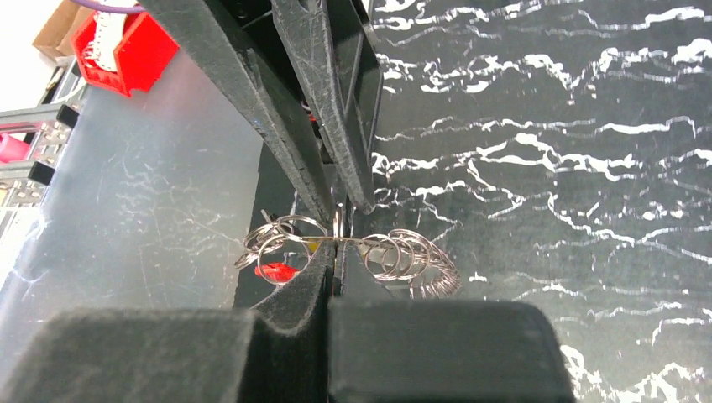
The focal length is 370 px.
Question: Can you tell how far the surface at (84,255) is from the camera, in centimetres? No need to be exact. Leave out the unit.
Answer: 50

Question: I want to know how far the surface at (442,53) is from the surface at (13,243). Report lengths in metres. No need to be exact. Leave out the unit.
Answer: 0.68

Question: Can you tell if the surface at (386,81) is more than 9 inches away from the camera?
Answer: yes

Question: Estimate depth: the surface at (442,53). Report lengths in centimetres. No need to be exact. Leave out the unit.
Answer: 46

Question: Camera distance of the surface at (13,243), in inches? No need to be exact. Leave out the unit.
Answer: 21

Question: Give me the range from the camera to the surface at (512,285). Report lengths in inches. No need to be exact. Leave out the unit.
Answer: 13

